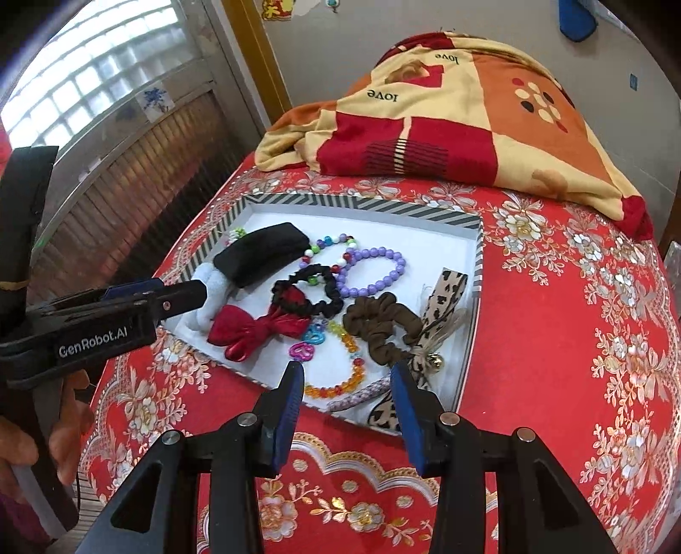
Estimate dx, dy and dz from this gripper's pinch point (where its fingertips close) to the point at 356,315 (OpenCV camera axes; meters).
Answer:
(0.011, -0.025, 0.097)

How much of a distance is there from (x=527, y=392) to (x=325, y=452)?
179mm

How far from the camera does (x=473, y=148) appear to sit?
28.9cm

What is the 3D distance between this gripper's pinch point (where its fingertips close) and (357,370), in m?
0.090

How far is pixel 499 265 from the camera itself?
247 millimetres

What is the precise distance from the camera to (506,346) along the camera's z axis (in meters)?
0.203

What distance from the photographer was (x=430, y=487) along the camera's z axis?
0.518ft

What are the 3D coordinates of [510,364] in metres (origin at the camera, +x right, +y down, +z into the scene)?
(0.148, 0.055, 0.194)

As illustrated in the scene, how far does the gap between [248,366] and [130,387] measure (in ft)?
0.679

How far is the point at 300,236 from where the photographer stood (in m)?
0.297

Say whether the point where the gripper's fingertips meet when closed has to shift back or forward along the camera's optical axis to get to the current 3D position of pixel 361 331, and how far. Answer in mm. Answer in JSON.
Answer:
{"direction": "forward", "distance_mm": 94}

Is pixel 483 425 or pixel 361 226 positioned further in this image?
pixel 361 226

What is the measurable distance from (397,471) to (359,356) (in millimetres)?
104

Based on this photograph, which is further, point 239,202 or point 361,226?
point 239,202

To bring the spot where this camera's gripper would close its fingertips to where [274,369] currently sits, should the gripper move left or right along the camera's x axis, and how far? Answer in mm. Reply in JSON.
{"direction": "left", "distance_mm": 65}

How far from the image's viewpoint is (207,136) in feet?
1.614

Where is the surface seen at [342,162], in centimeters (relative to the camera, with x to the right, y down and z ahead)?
(0.0, -21.2, 36.0)

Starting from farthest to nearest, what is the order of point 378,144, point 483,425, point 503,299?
point 378,144
point 503,299
point 483,425

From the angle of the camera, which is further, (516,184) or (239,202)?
(239,202)

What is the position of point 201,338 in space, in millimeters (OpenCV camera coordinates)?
(-165, 42, 272)

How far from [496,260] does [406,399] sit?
0.229 meters

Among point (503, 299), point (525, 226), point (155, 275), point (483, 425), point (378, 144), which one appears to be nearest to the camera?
point (483, 425)

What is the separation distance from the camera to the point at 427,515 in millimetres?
145

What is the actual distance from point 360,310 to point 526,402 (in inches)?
6.77

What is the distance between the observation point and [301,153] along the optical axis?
405 millimetres

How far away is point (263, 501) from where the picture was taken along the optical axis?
173 millimetres

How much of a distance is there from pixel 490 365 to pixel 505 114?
1.305ft
